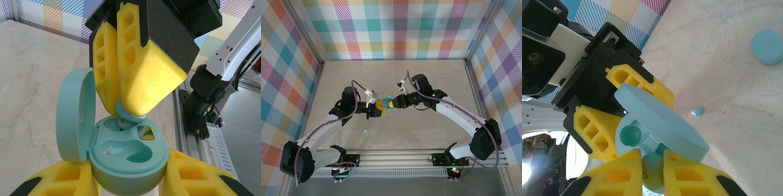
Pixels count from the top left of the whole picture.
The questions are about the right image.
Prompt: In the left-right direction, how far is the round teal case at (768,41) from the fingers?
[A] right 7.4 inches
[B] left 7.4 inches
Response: [A]

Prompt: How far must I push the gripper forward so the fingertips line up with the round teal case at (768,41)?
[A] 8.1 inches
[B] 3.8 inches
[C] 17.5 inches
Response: [A]

